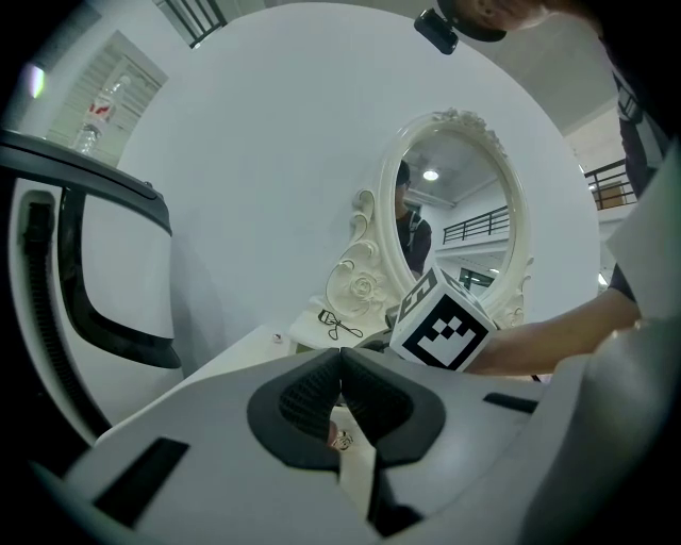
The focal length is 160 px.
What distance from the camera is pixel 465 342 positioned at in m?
0.10

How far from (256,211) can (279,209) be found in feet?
0.23

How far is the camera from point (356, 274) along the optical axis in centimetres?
38.0

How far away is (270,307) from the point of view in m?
0.43

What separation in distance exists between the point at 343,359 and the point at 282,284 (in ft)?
1.20

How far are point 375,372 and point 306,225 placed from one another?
0.40 metres

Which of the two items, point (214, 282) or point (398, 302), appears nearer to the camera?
point (398, 302)

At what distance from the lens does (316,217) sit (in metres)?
0.41

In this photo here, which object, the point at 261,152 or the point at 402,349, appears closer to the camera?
the point at 402,349

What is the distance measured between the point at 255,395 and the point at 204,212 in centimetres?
61.9

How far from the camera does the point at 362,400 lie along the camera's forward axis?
3.09 inches

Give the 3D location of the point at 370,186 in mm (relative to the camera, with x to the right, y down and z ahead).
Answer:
(77, -211, 373)

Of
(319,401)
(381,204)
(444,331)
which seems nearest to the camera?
(319,401)

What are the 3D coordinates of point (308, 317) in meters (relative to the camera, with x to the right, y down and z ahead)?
(-0.071, 0.105, 0.350)

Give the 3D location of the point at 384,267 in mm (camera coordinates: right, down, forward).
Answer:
(106, -8, 374)

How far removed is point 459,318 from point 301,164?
491 mm

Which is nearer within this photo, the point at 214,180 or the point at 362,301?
the point at 362,301

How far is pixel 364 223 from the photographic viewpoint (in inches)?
14.65

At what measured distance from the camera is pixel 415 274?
0.40m

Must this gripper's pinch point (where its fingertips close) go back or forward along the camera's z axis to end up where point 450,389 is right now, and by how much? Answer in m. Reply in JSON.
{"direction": "back", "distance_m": 0.061}

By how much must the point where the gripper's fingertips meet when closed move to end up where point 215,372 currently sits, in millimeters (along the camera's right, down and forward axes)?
(-224, 123, 102)

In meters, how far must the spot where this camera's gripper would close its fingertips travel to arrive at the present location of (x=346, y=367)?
0.02

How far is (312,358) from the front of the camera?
0.298 ft

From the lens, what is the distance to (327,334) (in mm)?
292

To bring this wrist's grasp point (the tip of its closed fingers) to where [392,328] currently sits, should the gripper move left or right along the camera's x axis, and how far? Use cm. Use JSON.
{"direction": "right", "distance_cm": 5.1}

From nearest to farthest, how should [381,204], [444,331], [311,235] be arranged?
[444,331], [381,204], [311,235]
